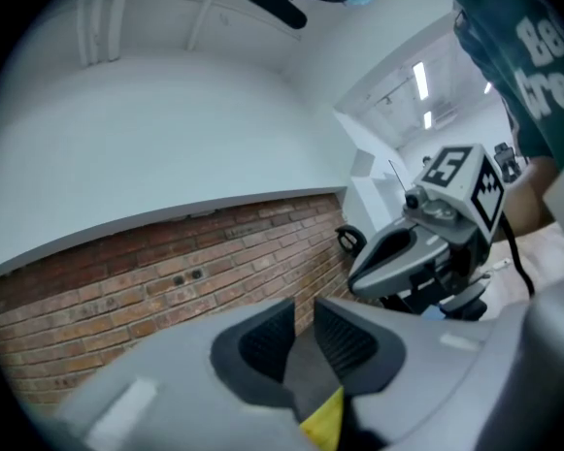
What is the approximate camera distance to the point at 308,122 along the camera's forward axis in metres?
1.131

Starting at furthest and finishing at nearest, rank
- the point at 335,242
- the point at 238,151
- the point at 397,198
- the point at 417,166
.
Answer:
the point at 417,166
the point at 397,198
the point at 335,242
the point at 238,151

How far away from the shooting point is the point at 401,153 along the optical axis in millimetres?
3798

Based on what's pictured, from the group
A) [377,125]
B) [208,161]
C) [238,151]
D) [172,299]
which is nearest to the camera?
[172,299]

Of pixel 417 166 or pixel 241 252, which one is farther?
pixel 417 166

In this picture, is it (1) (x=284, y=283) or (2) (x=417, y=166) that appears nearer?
(1) (x=284, y=283)

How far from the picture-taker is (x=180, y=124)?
53.6 centimetres

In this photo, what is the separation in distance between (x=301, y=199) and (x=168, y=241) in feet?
2.470

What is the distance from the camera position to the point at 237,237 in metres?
0.656

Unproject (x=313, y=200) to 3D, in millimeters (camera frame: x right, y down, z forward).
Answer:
(215, -177, 995)

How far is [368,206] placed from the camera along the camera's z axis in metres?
0.995

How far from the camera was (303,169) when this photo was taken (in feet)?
2.763

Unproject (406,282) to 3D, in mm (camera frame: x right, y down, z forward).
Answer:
(112, 53, 100)

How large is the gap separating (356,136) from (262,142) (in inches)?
31.71

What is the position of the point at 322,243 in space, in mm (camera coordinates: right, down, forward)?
(259, 119, 903)

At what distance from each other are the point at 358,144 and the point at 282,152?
2.062 ft

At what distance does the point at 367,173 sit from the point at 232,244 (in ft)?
4.175

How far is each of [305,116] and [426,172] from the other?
1.394 m

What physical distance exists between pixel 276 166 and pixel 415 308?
1.249 m

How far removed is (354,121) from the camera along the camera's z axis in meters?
2.110

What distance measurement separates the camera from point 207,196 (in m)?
0.509

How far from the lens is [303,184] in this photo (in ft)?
2.596

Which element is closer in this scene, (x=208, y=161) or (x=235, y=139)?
(x=208, y=161)
